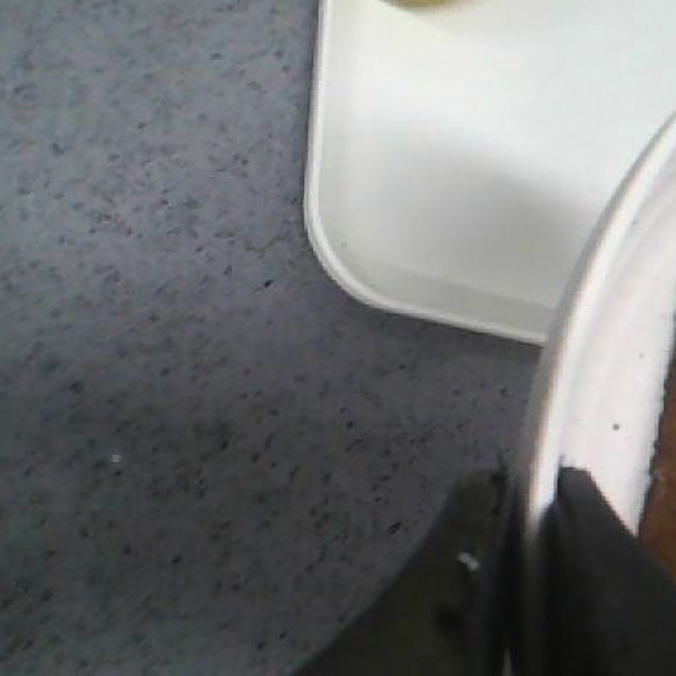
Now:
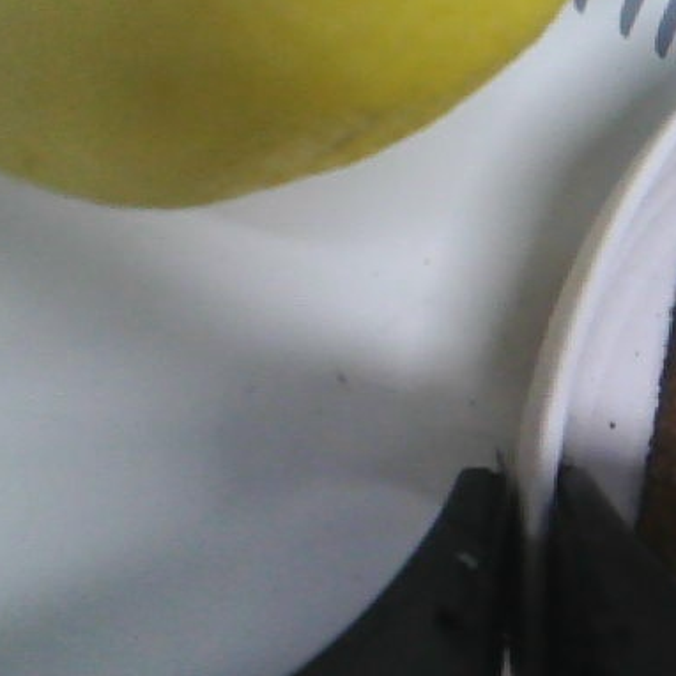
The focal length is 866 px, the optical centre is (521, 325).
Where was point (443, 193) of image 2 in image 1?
[484, 28]
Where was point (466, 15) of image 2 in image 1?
out of view
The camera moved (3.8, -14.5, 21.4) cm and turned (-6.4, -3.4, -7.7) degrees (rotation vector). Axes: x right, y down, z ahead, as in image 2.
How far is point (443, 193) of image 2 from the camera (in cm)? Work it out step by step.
Match in image 1: (484, 28)
Lens distortion: small
Without the rotation = (484, 28) rotated by (6.4, 3.4, 7.7) degrees = (584, -84)
Shift in y = -84 - 193 = -277 px
Pixels from centre = -84 - 325 = -409 px
Depth = (focal length * move down - pixels from centre * move ahead) / shift = (866 * (-14.5) - (-409) * 21.4) / (-277) = (-12557 - (-8752.6)) / (-277) = -3804.4 / (-277) = 13.7 cm
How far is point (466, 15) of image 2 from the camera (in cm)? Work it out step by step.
Match in image 1: out of view, so can't triangulate
Depth ~ 8.2 cm
